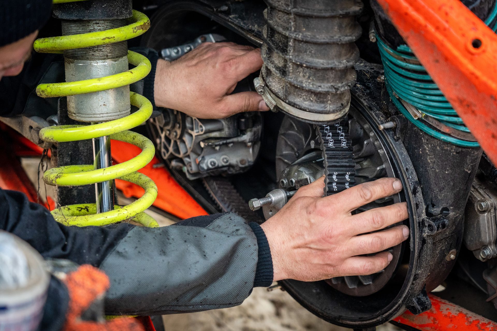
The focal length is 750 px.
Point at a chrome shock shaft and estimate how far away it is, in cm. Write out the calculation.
Position in the image: (101, 164)
Edge pixels: (95, 123), (104, 211)
Size in the image = sqrt((104 - 95)^2 + (211 - 123)^2) = 88 px
Real size ≈ 11.4 cm
Distance = focal length * real size / size in the image = 750 * 11.4 / 88 = 97.2 cm
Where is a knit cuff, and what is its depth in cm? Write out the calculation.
Position in the image: (262, 258)
Edge pixels: (258, 224), (265, 287)
Size in the image = sqrt((265 - 258)^2 + (287 - 224)^2) = 63 px
Real size ≈ 7.7 cm
Distance = focal length * real size / size in the image = 750 * 7.7 / 63 = 91.7 cm
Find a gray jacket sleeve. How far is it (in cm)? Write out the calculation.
Position in the image: (188, 266)
Edge pixels: (110, 281), (270, 251)
Size in the image = sqrt((270 - 110)^2 + (281 - 251)^2) = 163 px
Real size ≈ 19.0 cm
Distance = focal length * real size / size in the image = 750 * 19.0 / 163 = 87.4 cm
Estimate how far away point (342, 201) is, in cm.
89.5
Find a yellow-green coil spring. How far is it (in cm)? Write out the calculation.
Position in the image: (103, 129)
Edge pixels: (99, 31), (105, 224)
Size in the image = sqrt((105 - 99)^2 + (224 - 31)^2) = 193 px
Real size ≈ 23.7 cm
Distance = focal length * real size / size in the image = 750 * 23.7 / 193 = 92.1 cm
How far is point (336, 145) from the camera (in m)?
0.95
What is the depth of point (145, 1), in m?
1.25
